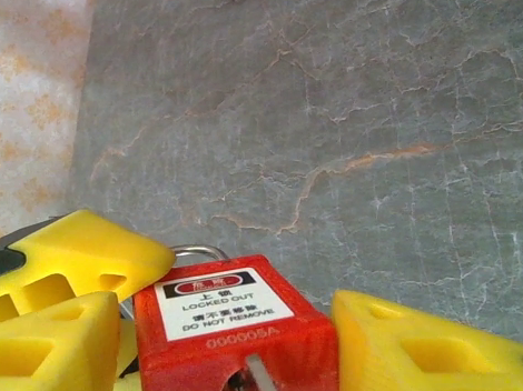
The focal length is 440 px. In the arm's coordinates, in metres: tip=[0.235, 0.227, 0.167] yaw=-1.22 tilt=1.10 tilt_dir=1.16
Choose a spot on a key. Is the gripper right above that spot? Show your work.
Key: pixel (253, 389)
Going straight down, the gripper lands at: (225, 311)
Error right in the picture ≈ 0.012 m
Error up in the picture ≈ -0.012 m
Picture right, in the arm's axes = (cos(yaw), sin(yaw)) = (cos(-1.22), sin(-1.22)) = (0.344, -0.939)
Picture up, in the arm's axes = (-sin(yaw), cos(yaw)) = (0.939, 0.344)
Move = error right × picture right + error up × picture up = 0.012 × (0.344, -0.939) + (-0.012) × (0.939, 0.344) = (-0.007, -0.015) m
New position = tip + move = (0.235, 0.227) + (-0.007, -0.015) = (0.228, 0.212) m
Distance to move = √((-0.007)² + (-0.015)²) = 0.017 m
Lined up (within 0.02 m)? 0.017 < 0.02, so yes
